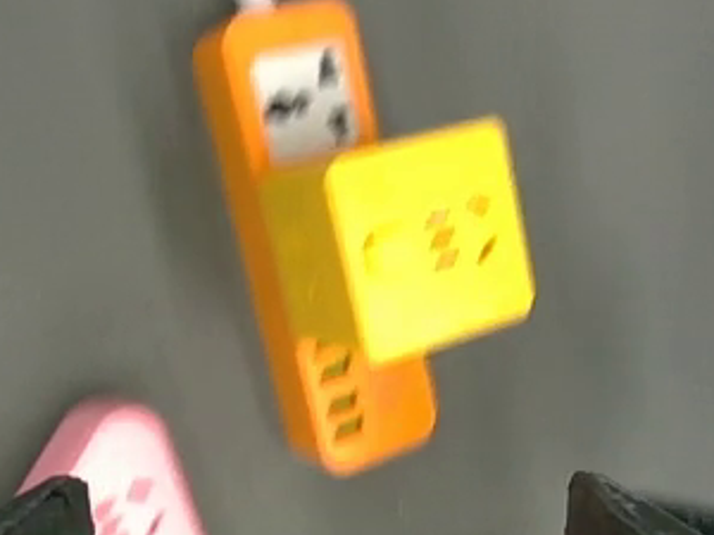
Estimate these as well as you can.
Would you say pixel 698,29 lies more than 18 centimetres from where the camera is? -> Yes
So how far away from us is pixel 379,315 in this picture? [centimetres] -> 26.3 centimetres
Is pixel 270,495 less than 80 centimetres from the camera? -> Yes
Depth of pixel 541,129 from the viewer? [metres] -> 0.401 metres
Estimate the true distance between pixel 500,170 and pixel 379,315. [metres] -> 0.057 metres
